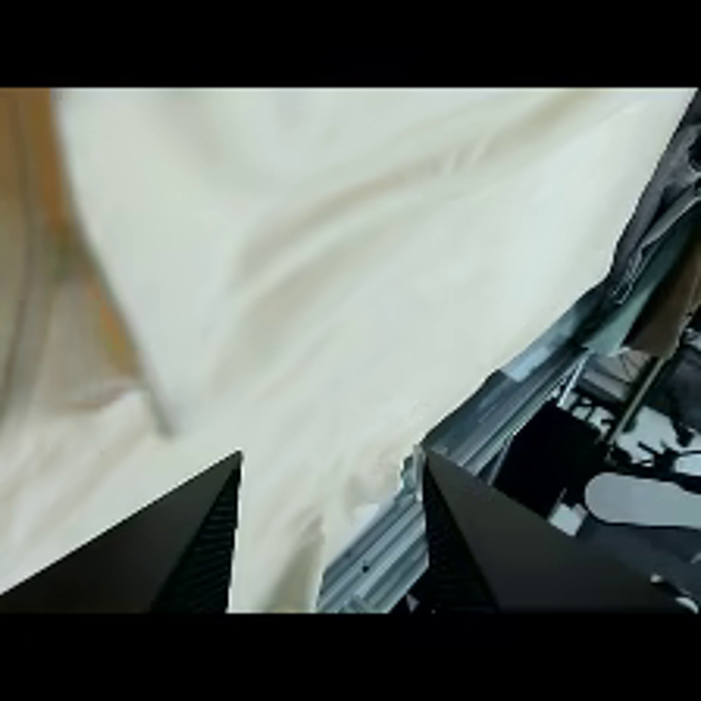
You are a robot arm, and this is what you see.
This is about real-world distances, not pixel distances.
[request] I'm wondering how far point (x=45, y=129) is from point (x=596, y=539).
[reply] about 78.2 cm
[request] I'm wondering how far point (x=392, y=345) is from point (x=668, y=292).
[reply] about 61.2 cm
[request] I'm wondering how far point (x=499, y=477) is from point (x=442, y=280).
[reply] about 51.7 cm
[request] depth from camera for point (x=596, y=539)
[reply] about 81.1 cm
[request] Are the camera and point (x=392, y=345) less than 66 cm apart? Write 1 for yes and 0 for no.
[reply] 1
